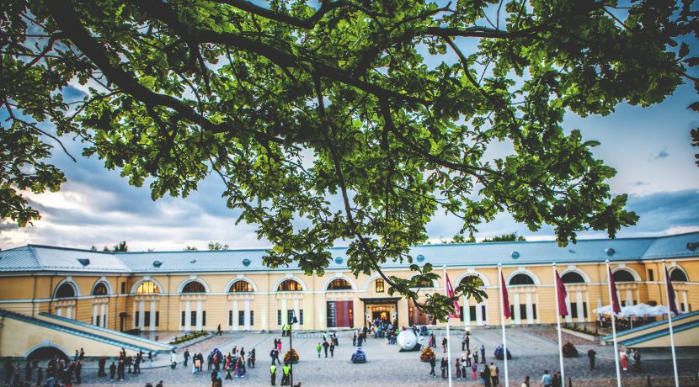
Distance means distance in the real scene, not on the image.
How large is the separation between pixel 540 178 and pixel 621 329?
39.4m

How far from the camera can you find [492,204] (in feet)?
17.4

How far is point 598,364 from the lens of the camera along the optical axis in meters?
24.6

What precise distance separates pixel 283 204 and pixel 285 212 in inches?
7.8

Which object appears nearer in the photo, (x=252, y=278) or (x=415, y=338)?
(x=415, y=338)

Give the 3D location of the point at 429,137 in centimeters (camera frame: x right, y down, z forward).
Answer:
(126, -88, 612)

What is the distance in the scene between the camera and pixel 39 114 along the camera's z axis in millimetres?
6945

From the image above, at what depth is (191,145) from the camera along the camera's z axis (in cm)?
529

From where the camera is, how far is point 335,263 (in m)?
40.9

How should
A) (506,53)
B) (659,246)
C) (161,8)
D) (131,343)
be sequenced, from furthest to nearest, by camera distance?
(659,246)
(131,343)
(506,53)
(161,8)

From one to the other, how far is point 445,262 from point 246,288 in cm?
2146

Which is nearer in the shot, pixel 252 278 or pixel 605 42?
pixel 605 42

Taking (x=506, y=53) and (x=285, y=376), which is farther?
(x=285, y=376)

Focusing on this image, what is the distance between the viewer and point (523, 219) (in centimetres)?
502

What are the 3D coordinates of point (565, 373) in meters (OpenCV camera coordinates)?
(12.82, 10.67, 23.02)

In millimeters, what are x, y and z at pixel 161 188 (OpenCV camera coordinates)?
(-2873, -84, 5918)

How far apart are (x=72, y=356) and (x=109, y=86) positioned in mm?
32200

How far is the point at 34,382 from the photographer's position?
2431 cm

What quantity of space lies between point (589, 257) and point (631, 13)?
43945 millimetres

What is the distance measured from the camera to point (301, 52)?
5059mm

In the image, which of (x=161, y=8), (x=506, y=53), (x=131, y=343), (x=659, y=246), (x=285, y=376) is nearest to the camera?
(x=161, y=8)

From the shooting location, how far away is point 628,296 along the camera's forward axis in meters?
39.2

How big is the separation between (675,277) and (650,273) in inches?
114
